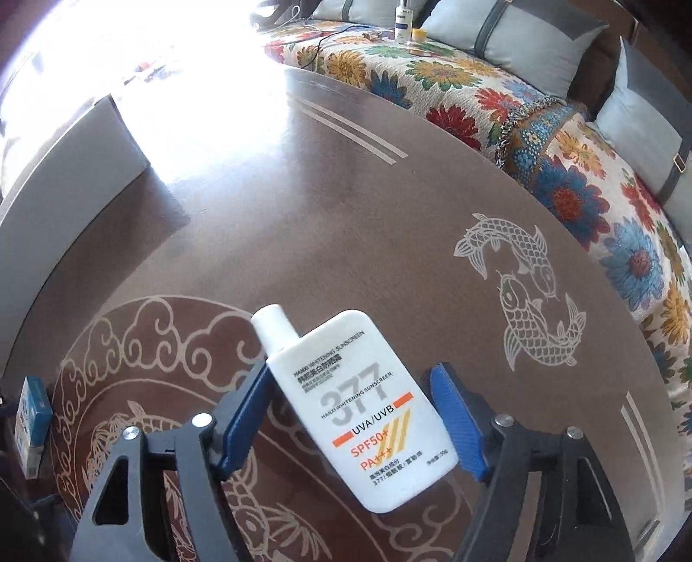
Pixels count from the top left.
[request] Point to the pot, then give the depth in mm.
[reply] I don't see the pot anywhere in the frame.
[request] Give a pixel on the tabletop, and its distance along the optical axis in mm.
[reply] [303, 216], 154 millimeters
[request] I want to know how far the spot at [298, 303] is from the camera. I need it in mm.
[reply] The depth is 134 millimeters.
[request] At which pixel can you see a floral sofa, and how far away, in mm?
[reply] [498, 108], 343 millimeters
